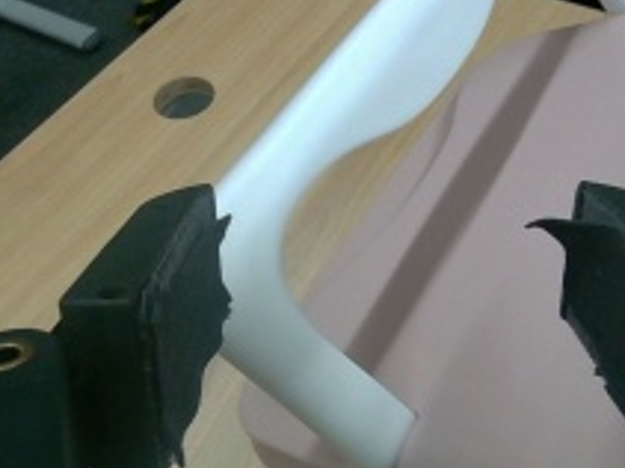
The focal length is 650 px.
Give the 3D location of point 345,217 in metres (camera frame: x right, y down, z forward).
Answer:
(0.023, -0.011, 0.441)

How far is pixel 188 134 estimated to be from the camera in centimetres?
50.4

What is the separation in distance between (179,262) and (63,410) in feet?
0.090

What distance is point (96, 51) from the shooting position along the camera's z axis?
5.313 ft

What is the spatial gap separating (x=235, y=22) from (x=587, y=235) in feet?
1.737

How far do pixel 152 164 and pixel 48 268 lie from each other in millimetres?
106

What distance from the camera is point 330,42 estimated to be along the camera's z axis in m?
0.551

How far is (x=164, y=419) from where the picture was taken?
8.1cm

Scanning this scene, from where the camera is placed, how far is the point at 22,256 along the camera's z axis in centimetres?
45.1

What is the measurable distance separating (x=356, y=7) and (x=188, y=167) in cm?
22.1

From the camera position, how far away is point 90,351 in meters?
0.077

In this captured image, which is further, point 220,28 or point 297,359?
point 220,28

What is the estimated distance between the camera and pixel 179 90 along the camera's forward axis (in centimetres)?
53.9

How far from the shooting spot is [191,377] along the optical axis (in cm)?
9.2

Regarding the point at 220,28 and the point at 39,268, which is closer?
the point at 39,268

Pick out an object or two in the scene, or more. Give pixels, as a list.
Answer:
- white handle [348, 146]

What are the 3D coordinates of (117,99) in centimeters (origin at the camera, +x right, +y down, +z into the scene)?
(-15.8, -10.9, 53.6)
